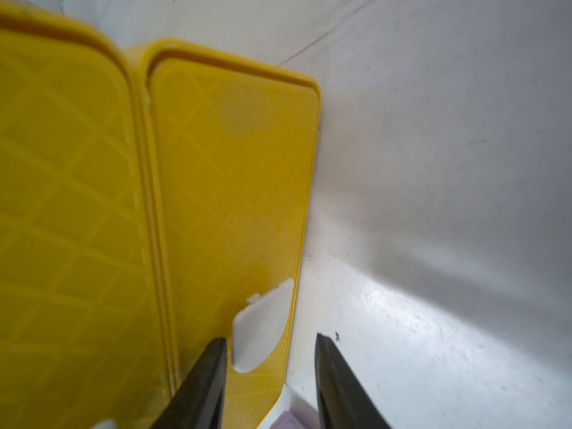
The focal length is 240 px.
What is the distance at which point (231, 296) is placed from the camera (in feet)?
0.302

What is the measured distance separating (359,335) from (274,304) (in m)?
0.045

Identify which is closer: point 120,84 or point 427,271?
point 120,84

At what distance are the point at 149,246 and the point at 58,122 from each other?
0.100 ft

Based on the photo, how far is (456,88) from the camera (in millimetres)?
78

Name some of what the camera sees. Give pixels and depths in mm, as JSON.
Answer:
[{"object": "white handle", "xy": [262, 327], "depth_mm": 110}]

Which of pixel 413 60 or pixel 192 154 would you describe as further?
pixel 413 60

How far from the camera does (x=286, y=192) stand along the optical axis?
0.100 m

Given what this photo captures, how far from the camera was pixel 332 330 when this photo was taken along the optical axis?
132 mm

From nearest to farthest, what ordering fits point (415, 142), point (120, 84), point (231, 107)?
point (120, 84)
point (231, 107)
point (415, 142)

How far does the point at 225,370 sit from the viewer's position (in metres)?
0.092

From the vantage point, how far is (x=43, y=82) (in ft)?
0.121

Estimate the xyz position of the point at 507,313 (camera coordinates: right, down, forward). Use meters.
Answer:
(0.073, 0.030, 0.084)

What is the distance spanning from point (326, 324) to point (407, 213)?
7.2cm

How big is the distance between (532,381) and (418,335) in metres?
0.033

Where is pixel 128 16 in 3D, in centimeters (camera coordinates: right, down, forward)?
(-13.1, -15.3, 19.0)

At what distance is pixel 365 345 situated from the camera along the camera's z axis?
12.1cm

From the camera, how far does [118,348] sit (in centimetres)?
5.9
